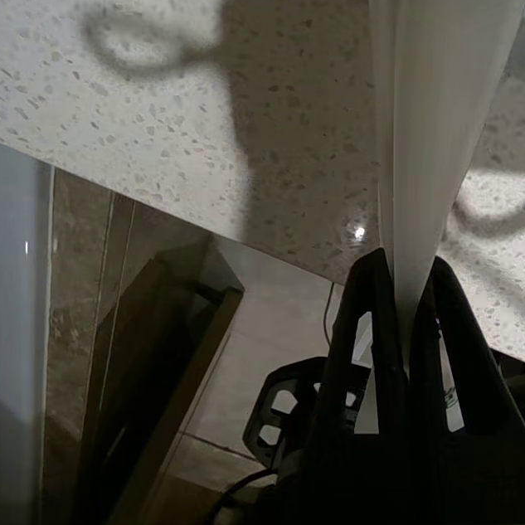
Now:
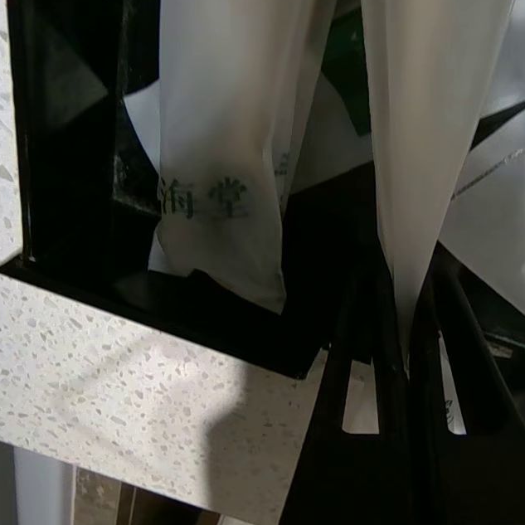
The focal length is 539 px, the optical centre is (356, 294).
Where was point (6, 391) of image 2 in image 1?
out of view
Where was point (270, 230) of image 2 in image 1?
out of view
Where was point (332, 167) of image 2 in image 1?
out of view
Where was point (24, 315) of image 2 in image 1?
out of view
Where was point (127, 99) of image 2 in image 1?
out of view
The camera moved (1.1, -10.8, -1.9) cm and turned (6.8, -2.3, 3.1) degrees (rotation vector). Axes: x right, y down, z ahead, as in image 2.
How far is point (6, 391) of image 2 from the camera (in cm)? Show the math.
Match in image 1: out of view, so can't triangulate
Depth ≈ 24.4 cm
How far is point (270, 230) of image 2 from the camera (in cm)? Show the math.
Match in image 1: out of view, so can't triangulate
Depth ≈ 13.2 cm
